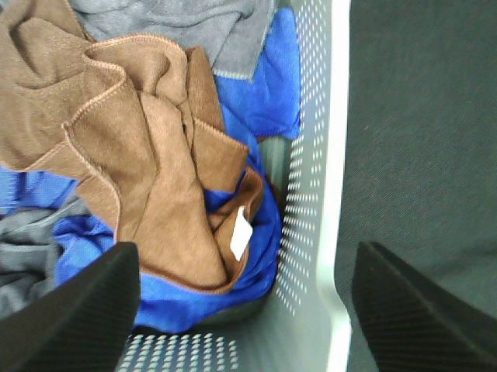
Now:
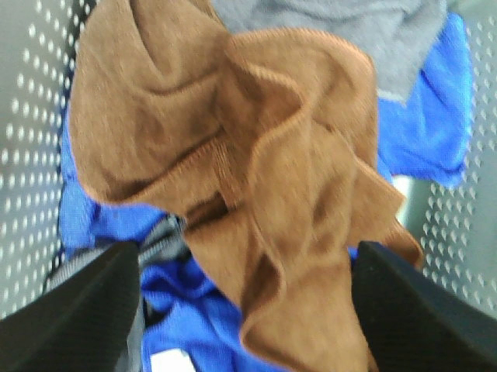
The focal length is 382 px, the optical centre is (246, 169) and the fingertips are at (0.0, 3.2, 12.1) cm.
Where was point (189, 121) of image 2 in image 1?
[64, 106]
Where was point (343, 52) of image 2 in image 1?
[163, 45]
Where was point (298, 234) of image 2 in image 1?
[133, 169]
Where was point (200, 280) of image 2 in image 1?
[95, 224]
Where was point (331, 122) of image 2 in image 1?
[162, 93]
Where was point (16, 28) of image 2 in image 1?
out of view
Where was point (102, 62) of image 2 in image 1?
out of view
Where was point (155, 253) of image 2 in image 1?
[67, 211]
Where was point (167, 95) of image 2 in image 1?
[42, 89]
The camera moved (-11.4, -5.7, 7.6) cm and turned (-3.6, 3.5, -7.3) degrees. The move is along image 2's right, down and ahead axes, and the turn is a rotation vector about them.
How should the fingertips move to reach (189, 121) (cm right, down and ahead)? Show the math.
Match in image 1: (64, 106)
Lens distortion: small
Corrected for the turn = (64, 106) rotated by (3.6, -3.5, 7.3) degrees = (43, 53)
Parallax in x = 43 - 189 = -146 px
Pixels from centre = 43 - 246 = -203 px
Depth = (focal length * move right - pixels from centre * move ahead) / parallax = (382 * (-11.4) - (-203) * 7.6) / (-146) = (-4354.8 - (-1542.8)) / (-146) = -2812 / (-146) = 19.3 cm
Right of the camera = (x - centre x) * depth / focal length = (189 - 246) * 19.3 / 382 = -2.9 cm
Down from the camera = (y - centre y) * depth / focal length = (121 - 169) * 19.3 / 382 = -2.4 cm
From the fingertips = (right, down, depth) - fingertips = (-2.9, -2.4, 19.3) - (0.0, 3.2, 12.1) = (-2.9, -5.6, 7.2) cm
Is that point where the fingertips would close? no
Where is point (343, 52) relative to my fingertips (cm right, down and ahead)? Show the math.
Match in image 1: (163, 45)
Lens distortion: small
Corrected for the turn = (163, 45) rotated by (3.6, -3.5, 7.3) degrees = (155, 4)
Parallax in x = 155 - 343 = -188 px
Pixels from centre = 155 - 246 = -91 px
Depth = (focal length * move right - pixels from centre * move ahead) / parallax = (382 * (-11.4) - (-91) * 7.6) / (-188) = (-4354.8 - (-691.6)) / (-188) = -3663.2 / (-188) = 19.5 cm
Right of the camera = (x - centre x) * depth / focal length = (343 - 246) * 19.5 / 382 = 5.0 cm
Down from the camera = (y - centre y) * depth / focal length = (52 - 169) * 19.5 / 382 = -6.0 cm
From the fingertips = (right, down, depth) - fingertips = (5.0, -6.0, 19.5) - (0.0, 3.2, 12.1) = (5.0, -9.2, 7.4) cm
Is that point where the fingertips would close? no
